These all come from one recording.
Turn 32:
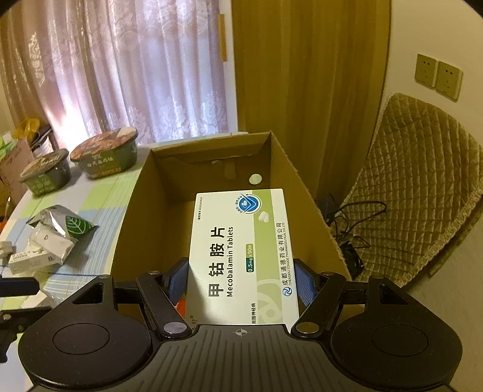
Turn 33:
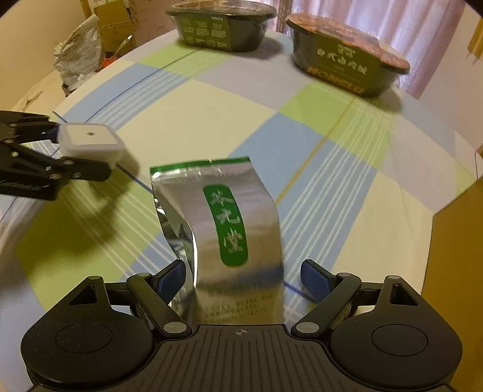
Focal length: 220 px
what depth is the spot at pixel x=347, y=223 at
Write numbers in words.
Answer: twenty centimetres
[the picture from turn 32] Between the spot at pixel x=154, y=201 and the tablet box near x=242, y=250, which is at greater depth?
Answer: the spot at pixel x=154, y=201
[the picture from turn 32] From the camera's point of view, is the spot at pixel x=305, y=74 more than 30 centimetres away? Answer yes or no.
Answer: yes
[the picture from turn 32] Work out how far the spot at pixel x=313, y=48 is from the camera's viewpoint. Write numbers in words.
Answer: forty-nine centimetres
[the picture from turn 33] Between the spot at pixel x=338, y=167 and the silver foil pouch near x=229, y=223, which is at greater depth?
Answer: the spot at pixel x=338, y=167
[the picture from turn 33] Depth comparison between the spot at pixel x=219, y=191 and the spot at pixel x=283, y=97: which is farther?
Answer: the spot at pixel x=283, y=97
